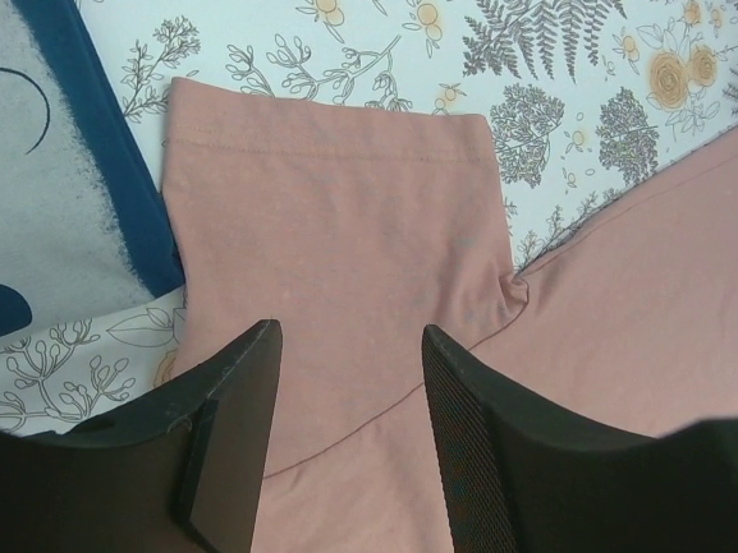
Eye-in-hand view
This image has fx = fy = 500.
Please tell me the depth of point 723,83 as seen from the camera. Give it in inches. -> 14.8 in.
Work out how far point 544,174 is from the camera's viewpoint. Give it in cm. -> 30.1 cm.
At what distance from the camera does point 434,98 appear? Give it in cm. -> 26.8 cm.
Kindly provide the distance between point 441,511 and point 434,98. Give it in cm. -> 22.2 cm.
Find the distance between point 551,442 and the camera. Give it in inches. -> 2.5 in.
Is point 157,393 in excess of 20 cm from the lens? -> No.
